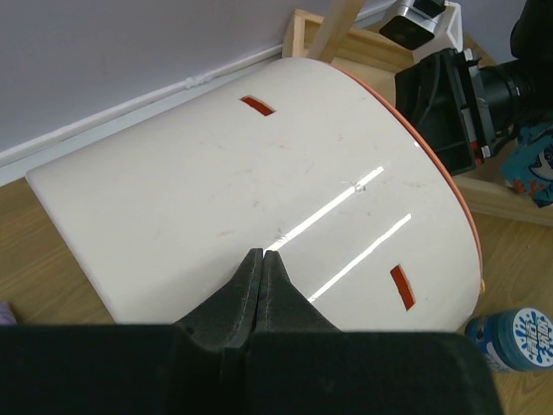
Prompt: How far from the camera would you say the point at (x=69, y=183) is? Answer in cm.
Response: 15.4

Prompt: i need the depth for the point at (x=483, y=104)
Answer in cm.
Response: 31.3

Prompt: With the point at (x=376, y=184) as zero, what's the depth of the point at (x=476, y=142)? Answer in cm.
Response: 14.6

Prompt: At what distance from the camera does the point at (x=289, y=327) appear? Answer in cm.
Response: 7.7

